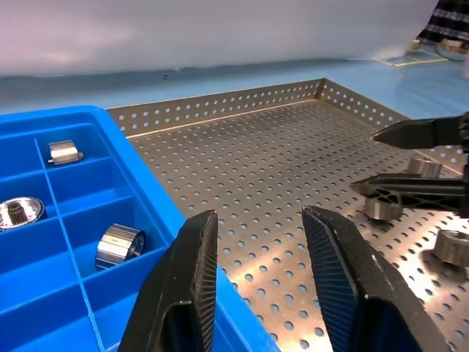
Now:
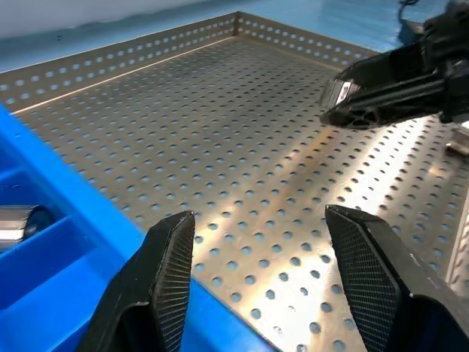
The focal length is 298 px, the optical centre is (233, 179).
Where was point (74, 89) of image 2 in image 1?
[171, 126]
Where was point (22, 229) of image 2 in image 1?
[128, 248]
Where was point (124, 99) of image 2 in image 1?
[211, 143]
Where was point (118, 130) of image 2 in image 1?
[203, 170]
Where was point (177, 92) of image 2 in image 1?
[257, 145]
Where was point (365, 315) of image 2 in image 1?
on the gripper
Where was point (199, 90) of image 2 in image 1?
[277, 146]
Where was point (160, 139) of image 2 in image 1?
[238, 186]
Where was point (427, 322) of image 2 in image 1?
on the gripper
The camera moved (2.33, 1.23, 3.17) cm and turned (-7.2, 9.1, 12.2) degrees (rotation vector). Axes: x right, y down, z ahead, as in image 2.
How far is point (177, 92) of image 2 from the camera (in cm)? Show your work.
Same point in image 1: (257, 145)
Lens distortion: small
With the camera's turn undone = (257, 145) rotated by (7.2, -9.1, -12.2) degrees = (198, 107)
Disparity in x = 198 - 177 = 21 px
Pixels from centre = 198 - 233 = -35 px
Depth = (focal length * move right - pixels from centre * move ahead) / disparity = (298 * 2.33 - (-35) * 3.17) / 21 = (694.34 - (-110.95)) / 21 = 805.29 / 21 = 38.3 cm
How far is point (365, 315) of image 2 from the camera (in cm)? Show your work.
Same point in image 1: it moves with the camera, so can't triangulate
Depth ≈ 7.6 cm
